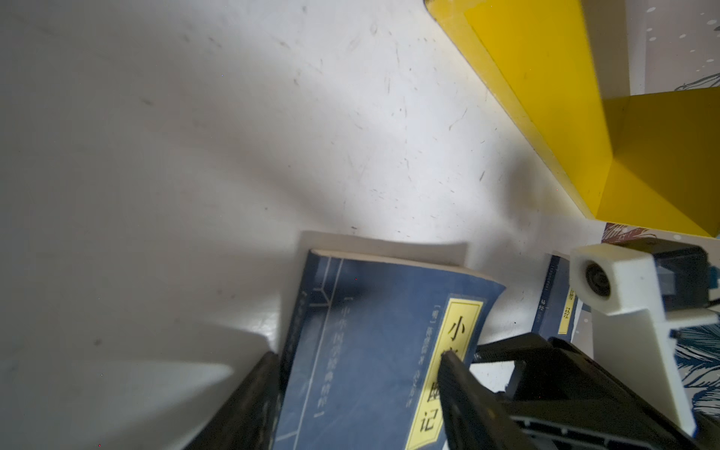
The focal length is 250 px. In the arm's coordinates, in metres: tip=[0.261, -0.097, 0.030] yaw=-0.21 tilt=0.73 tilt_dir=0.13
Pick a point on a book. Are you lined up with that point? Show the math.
Book: at (381, 313)
Where the gripper would land if it went straight down: (340, 350)
Error right in the image ≈ 0.020 m
Error up in the image ≈ 0.008 m
Image right, in the arm's axes = (cos(yaw), sin(yaw)) = (cos(-0.21), sin(-0.21)) = (0.978, -0.208)
Image up, in the arm's axes = (-sin(yaw), cos(yaw)) = (0.208, 0.978)
Move = error right × image right + error up × image up = 0.020 × (0.978, -0.208) + 0.008 × (0.208, 0.978) = (0.021, 0.004) m
Goal = tip + move = (0.261, -0.097) + (0.021, 0.004) = (0.282, -0.093) m
Length of the move = √(0.021² + 0.004²) = 0.021 m
Lined up (within 0.02 m)? 0.021 ≥ 0.02, so no
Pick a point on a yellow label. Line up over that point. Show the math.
Yellow label: at (463, 310)
Where the gripper would land if it went straight down: (340, 350)
Error right in the image ≈ 0.080 m
Error up in the image ≈ -0.011 m, ignoring height (the point only appears above the landing spot because of the viewpoint)
Image right, in the arm's axes = (cos(yaw), sin(yaw)) = (cos(-0.21), sin(-0.21)) = (0.978, -0.208)
Image up, in the arm's axes = (-sin(yaw), cos(yaw)) = (0.208, 0.978)
Move = error right × image right + error up × image up = 0.080 × (0.978, -0.208) + (-0.011) × (0.208, 0.978) = (0.076, -0.027) m
Goal = tip + move = (0.261, -0.097) + (0.076, -0.027) = (0.337, -0.124) m
Length of the move = √(0.076² + (-0.027)²) = 0.081 m
Already lined up (within 0.02 m)? 0.081 ≥ 0.02, so no
